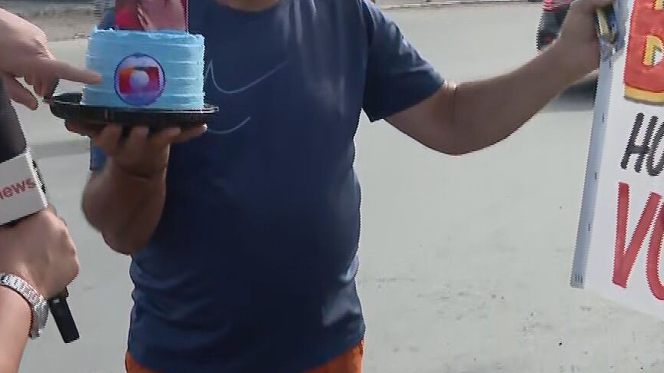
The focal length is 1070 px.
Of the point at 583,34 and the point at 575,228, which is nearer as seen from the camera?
the point at 583,34

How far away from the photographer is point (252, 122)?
212 cm

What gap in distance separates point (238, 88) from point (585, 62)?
0.81 meters

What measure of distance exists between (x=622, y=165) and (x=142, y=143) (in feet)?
3.99

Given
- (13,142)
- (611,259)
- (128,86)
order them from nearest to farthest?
(13,142)
(128,86)
(611,259)

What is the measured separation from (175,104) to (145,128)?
71 mm

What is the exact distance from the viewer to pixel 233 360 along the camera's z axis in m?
2.15

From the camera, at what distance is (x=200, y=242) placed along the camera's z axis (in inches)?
83.6

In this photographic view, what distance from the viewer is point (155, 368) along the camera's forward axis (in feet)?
7.16

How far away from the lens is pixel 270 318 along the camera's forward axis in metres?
2.17

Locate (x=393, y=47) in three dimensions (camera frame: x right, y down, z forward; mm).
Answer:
(141, -317, 2429)

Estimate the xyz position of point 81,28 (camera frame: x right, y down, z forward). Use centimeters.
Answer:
(-450, -284, 1880)

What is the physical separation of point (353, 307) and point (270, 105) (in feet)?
1.67

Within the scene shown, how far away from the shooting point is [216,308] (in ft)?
7.03

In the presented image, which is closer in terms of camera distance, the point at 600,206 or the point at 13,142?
the point at 13,142

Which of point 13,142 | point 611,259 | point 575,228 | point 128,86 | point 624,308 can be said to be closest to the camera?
point 13,142

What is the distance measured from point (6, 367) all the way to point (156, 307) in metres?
0.79

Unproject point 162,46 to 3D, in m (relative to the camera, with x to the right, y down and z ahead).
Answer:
(-0.29, -0.24, 1.80)

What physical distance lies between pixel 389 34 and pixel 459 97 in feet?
0.79

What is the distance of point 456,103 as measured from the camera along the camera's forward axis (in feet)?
8.31

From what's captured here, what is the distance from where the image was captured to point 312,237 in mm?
2196

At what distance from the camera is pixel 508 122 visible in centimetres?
249
